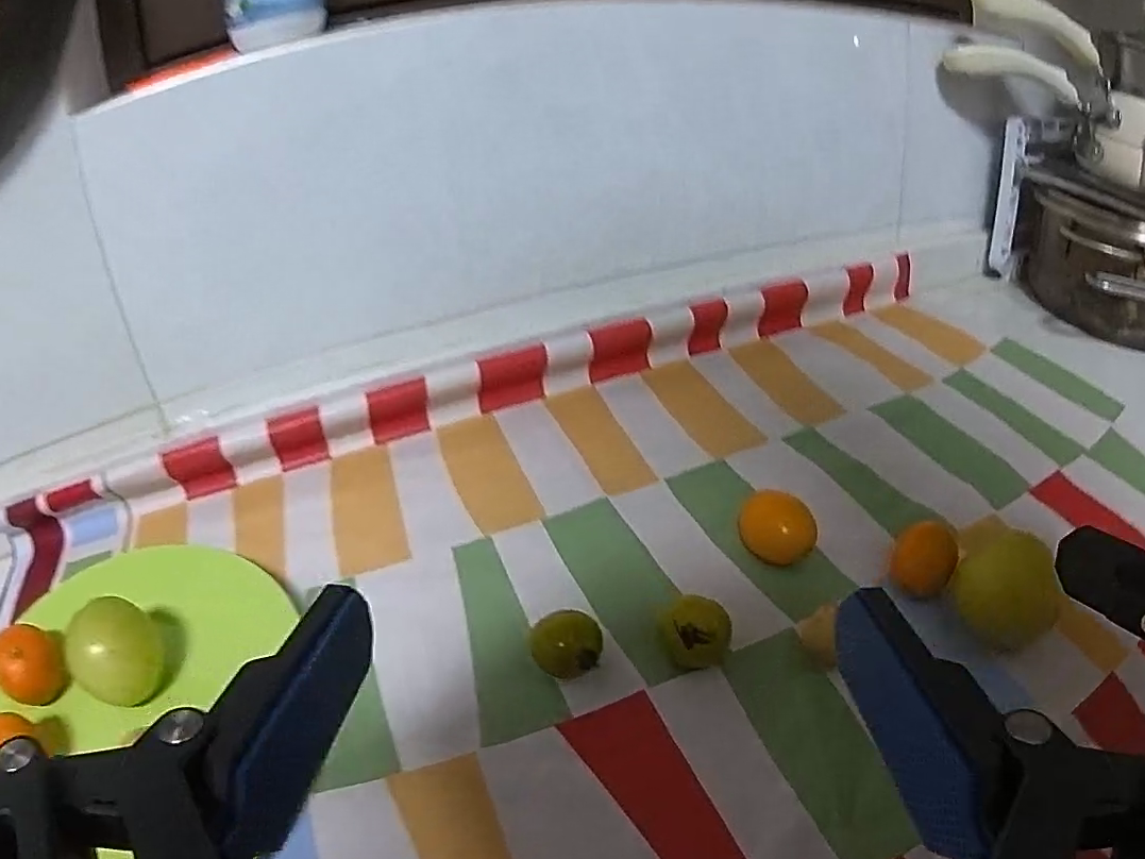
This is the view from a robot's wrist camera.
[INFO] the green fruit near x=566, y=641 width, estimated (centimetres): 3
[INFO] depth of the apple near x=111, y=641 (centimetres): 21
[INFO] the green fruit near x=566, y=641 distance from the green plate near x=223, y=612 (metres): 0.17
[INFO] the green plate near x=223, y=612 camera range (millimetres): 262
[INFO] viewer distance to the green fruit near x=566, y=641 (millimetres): 240
